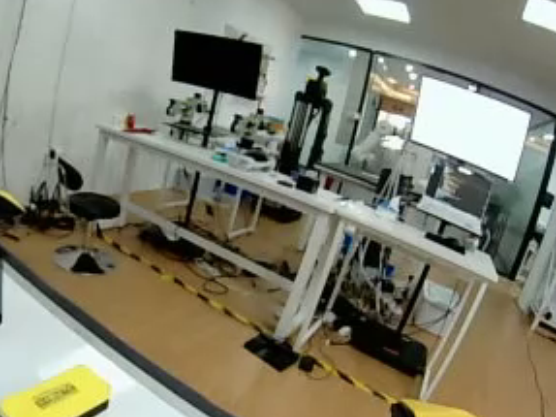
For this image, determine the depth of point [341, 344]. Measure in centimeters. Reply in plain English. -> Point [341, 344] sits 217.6 cm from the camera.
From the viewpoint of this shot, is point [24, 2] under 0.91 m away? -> No
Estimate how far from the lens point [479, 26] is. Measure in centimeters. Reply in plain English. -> Along the camera's viewing axis, point [479, 26] is 383.0 cm out.
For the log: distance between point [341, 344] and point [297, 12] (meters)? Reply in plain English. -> As the crow flies, point [341, 344] to point [297, 12] is 4.850 m.
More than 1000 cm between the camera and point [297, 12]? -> No
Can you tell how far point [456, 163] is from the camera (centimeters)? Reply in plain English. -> From where the picture was taken, point [456, 163] is about 202.2 cm away.
